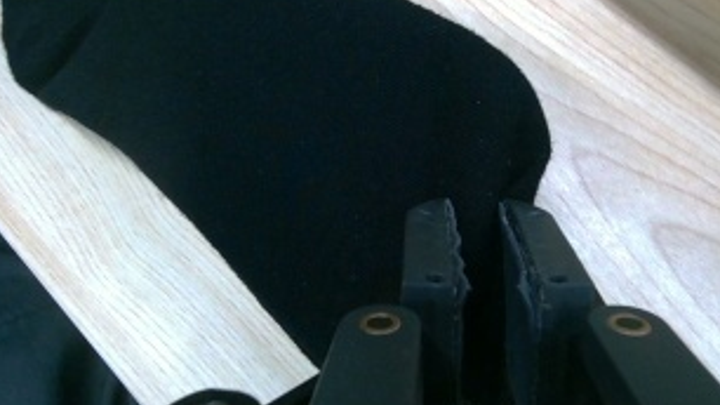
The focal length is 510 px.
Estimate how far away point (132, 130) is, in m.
0.143
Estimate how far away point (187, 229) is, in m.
0.148
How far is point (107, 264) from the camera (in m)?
0.150
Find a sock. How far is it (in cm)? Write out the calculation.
Location: (309, 109)
Edge pixels: (203, 230), (414, 6)
Size in the image = sqrt((414 - 203)^2 + (230 - 6)^2) = 308 px
True size: about 8.1 cm
Distance from the camera = focal length * true size / size in the image = 510 * 8.1 / 308 = 13.4 cm
